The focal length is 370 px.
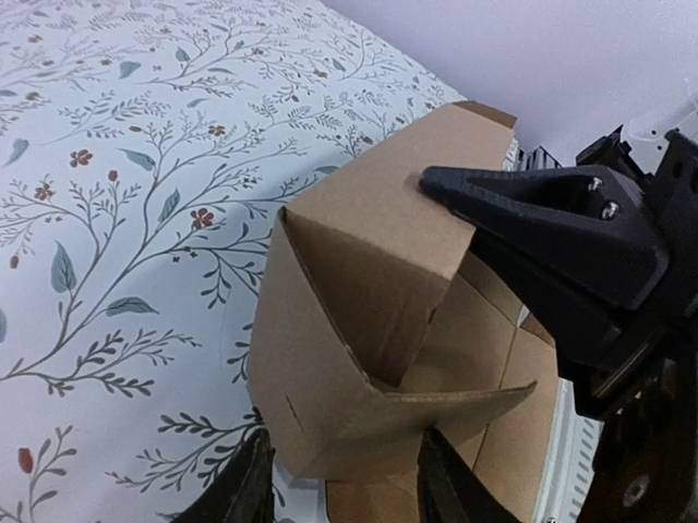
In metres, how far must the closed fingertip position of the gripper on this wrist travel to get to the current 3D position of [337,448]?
0.014

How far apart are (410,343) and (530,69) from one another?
63.9 cm

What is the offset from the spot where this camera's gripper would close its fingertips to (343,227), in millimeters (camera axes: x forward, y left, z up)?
(3, 1, 60)

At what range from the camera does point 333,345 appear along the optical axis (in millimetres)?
87

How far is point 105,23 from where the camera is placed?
11.19 inches

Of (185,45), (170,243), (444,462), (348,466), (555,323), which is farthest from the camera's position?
(185,45)

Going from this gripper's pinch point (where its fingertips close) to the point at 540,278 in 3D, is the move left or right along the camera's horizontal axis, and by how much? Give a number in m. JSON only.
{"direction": "right", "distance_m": 0.058}

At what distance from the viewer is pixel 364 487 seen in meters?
0.158

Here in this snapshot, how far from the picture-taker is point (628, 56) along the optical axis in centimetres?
44.3

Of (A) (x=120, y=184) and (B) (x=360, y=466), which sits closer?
(B) (x=360, y=466)

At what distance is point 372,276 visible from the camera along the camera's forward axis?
0.307ft

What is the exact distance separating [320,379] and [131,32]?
0.393m

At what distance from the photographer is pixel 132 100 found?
24.0 cm

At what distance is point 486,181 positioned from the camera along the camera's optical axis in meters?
0.115

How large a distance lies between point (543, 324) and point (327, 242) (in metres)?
0.074

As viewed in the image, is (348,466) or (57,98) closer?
(348,466)

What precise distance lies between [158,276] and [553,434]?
0.949 feet

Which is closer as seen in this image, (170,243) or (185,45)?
(170,243)

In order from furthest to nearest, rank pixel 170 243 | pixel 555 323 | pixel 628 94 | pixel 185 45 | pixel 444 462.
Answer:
pixel 628 94 > pixel 185 45 > pixel 170 243 > pixel 555 323 > pixel 444 462

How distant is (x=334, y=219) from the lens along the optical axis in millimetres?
97

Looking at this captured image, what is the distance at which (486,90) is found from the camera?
59.3 cm

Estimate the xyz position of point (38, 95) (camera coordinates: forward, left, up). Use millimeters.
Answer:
(201, 238, 125)

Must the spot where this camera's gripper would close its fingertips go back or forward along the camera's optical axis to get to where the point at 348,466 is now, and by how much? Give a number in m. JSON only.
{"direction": "forward", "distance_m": 0.034}

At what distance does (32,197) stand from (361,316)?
8.11 inches

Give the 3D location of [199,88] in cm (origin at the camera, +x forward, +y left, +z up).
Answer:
(28.1, 12.6, 14.4)

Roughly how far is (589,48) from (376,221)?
64.6 centimetres

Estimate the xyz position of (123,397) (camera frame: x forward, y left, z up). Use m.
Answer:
(0.139, 0.100, -0.063)
